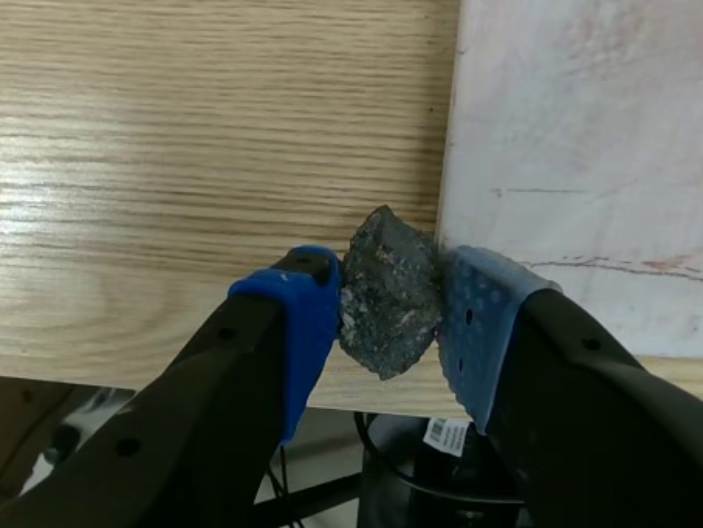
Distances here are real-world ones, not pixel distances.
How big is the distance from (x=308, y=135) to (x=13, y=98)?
0.188 ft

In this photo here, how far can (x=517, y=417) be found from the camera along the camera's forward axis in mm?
114

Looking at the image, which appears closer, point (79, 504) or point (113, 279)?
point (79, 504)

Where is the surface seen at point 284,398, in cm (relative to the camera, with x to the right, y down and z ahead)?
(-1.3, 2.6, 11.7)

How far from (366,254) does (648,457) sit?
0.07 m

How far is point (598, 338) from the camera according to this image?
0.331ft

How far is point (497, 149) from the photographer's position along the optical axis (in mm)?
102

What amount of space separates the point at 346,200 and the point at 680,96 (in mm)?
59

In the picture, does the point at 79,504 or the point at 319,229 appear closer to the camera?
the point at 79,504

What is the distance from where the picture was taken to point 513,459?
0.12 m

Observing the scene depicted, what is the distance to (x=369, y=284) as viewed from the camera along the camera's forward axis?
0.430 feet

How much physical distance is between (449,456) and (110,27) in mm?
332

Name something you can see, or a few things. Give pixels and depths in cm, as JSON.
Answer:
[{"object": "dark grey mineral", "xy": [386, 281], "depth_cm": 13.0}, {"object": "streak plate", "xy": [626, 99], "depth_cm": 9.7}]

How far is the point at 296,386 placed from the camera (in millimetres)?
121

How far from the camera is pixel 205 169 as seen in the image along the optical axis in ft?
0.39

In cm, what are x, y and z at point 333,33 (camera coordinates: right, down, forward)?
(-0.3, -4.0, 10.5)

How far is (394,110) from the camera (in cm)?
11.1

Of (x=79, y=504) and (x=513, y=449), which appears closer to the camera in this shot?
(x=79, y=504)
